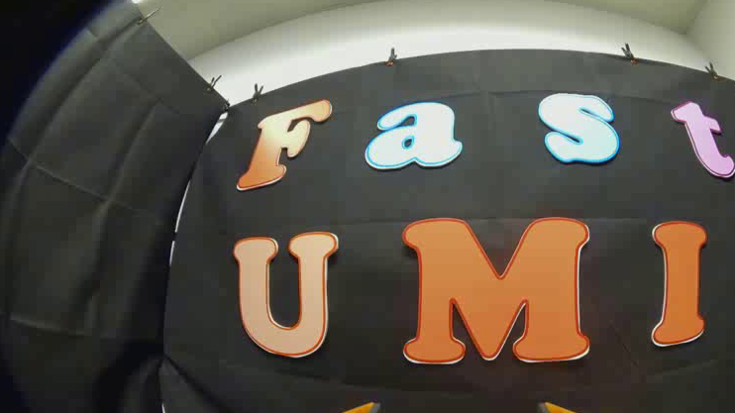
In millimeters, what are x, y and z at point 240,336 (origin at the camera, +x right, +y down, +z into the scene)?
(-383, 379, 777)

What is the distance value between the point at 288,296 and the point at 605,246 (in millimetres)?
739

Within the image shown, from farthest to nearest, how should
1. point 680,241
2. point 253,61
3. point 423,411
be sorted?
point 253,61 → point 423,411 → point 680,241

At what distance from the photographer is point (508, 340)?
526mm

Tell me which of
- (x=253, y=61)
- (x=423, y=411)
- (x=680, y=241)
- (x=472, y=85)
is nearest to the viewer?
(x=680, y=241)

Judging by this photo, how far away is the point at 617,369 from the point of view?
41.9 cm

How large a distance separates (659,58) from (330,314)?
1.292m

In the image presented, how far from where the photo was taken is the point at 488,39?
2.889 feet

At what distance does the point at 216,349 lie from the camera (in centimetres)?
79.9

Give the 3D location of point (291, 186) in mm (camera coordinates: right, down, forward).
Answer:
(-207, -66, 846)

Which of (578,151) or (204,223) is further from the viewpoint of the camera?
(204,223)

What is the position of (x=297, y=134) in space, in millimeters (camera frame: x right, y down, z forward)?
(-216, -248, 918)

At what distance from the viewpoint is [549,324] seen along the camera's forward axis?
503 mm

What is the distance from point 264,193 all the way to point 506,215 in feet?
2.118

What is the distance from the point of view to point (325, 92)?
0.943 m

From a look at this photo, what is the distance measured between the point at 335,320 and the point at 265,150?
2.001 ft

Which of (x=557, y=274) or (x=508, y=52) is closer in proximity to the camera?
(x=557, y=274)

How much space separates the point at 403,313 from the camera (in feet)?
2.024

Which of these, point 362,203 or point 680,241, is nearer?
point 680,241

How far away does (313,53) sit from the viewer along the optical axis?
44.41 inches

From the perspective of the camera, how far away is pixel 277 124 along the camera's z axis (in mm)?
963

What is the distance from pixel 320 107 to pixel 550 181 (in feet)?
2.242

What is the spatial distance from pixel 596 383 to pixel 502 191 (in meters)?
0.533
